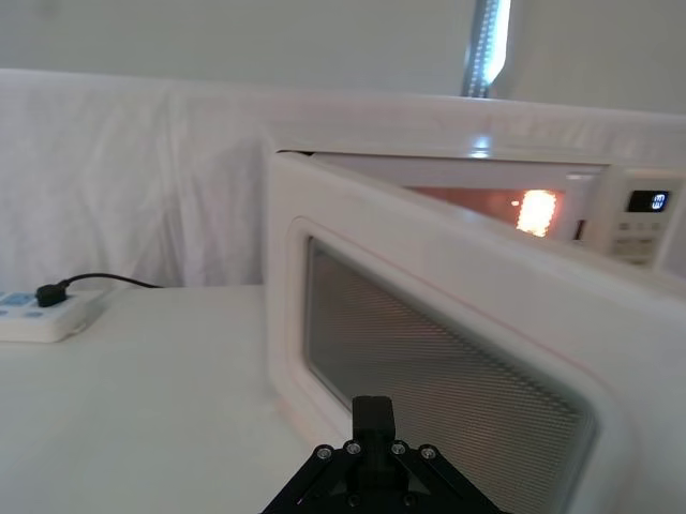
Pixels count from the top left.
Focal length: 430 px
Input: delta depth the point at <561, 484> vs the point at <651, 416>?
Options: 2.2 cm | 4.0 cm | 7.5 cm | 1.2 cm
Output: 4.0 cm
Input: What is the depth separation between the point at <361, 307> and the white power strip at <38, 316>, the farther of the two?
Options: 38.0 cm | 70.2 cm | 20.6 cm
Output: 20.6 cm
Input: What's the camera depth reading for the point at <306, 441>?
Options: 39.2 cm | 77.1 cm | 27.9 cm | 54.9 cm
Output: 39.2 cm
